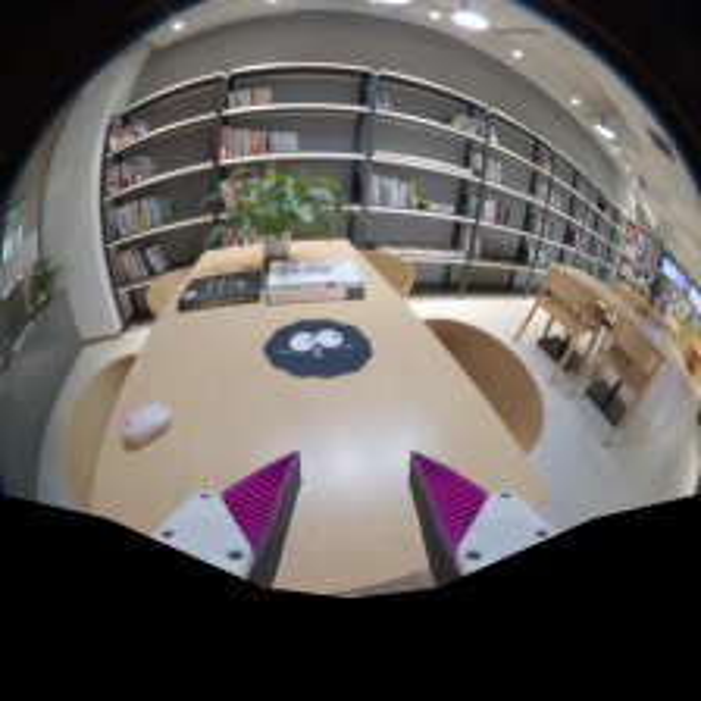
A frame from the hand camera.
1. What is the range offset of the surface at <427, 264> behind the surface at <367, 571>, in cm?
246.5 centimeters farther.
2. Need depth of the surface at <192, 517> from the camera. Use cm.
About 7.6 centimeters from the camera.
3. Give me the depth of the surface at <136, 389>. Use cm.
41.5 centimeters or so.
